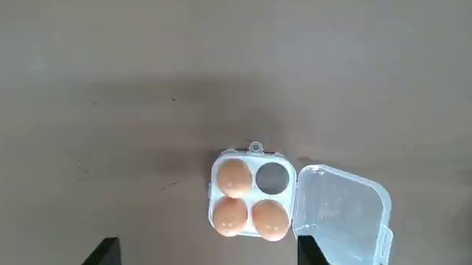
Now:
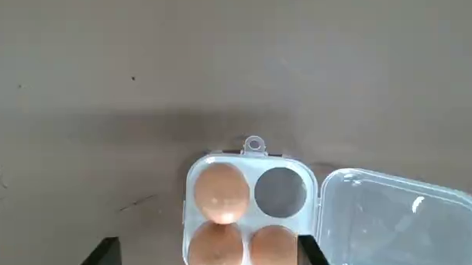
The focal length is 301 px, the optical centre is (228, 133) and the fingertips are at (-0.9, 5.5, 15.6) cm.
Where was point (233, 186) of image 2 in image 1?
[242, 174]
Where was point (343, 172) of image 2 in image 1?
[312, 167]
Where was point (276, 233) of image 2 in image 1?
[268, 204]
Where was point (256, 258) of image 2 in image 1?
[255, 219]
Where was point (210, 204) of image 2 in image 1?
[227, 186]
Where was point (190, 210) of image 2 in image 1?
[214, 189]
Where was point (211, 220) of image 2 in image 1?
[227, 196]
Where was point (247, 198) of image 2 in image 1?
[251, 182]
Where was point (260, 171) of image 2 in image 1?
[259, 164]
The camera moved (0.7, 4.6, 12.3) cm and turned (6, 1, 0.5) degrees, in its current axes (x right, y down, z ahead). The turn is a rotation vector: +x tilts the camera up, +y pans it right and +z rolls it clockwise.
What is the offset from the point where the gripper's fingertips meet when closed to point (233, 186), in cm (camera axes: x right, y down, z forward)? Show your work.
In image 1: (242, 174)
Lens distortion: small
With the camera's turn undone = (242, 174) rotated by (-6, -1, -0.5) degrees = (237, 207)
Shift in y = 207 − 186 = 21 px
Pixels from centre = 207 − 133 = 74 px
Depth = (focal length × move down − pixels from centre × move ahead) ÷ shift = (301 × 4.6 − 74 × 12.3) ÷ 21 = (1384.6 − 910.2) ÷ 21 = 474.4 ÷ 21 = 22.6 cm
Right of the camera = (x − centre x) × depth ÷ focal length = (233 − 228) × 22.6 ÷ 301 = 0.4 cm
Down from the camera = (y − centre y) × depth ÷ focal length = (186 − 133) × 22.6 ÷ 301 = 4.0 cm
From the fingertips = (right, down, depth) − fingertips = (0.4, 4.0, 22.6) − (-0.9, 5.5, 15.6) = (1.3, -1.5, 7.0) cm
Between the fingers? no
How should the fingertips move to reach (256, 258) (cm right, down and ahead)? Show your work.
In image 1: (255, 219)
Lens distortion: small
With the camera's turn undone = (255, 219) rotated by (-6, -1, -0.5) degrees = (252, 254)
Shift in x = 252 − 256 = -4 px, too small to triangulate
Estimated depth ≈ 22.8 cm
Right of the camera = (x − centre x) × depth ÷ focal length = (256 − 228) × 22.8 ÷ 301 = 2.1 cm
Down from the camera = (y − centre y) × depth ÷ focal length = (258 − 133) × 22.8 ÷ 301 = 9.5 cm
From the fingertips = (right, down, depth) − fingertips = (2.1, 9.5, 22.8) − (-0.9, 5.5, 15.6) = (3.0, 4.0, 7.2) cm
Between the fingers? no
